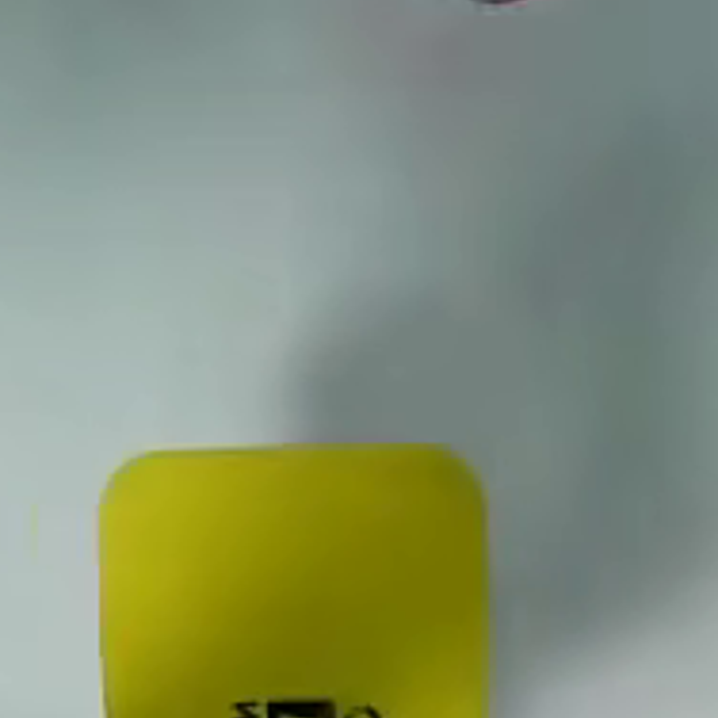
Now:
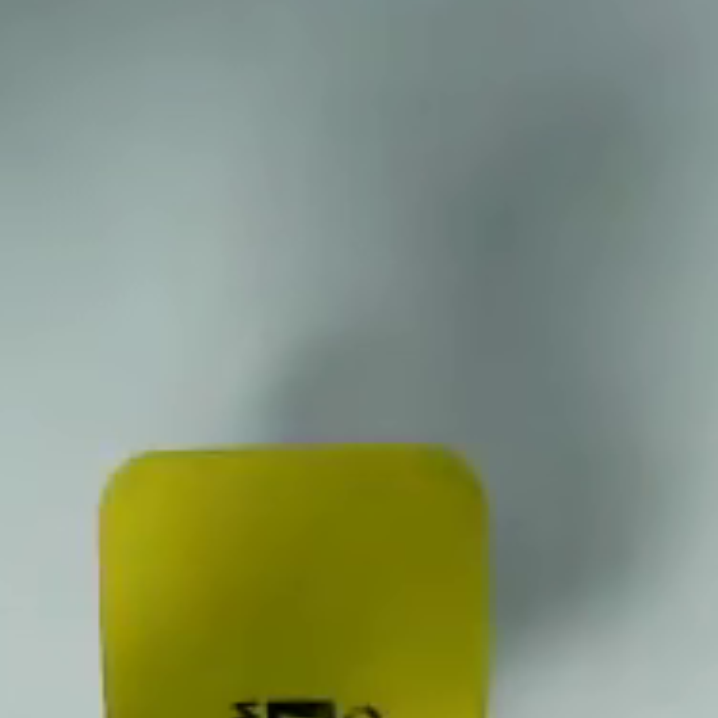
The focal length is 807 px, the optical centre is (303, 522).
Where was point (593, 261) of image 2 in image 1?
hidden
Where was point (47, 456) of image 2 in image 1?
out of view
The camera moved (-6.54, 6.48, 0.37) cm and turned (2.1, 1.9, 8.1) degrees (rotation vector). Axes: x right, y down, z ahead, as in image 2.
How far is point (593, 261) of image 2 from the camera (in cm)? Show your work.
Match in image 1: hidden, so can't triangulate
Depth by eye ≈ 18.6 cm
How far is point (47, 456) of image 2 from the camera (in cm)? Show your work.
Match in image 1: out of view, so can't triangulate
Depth by eye ≈ 19.3 cm
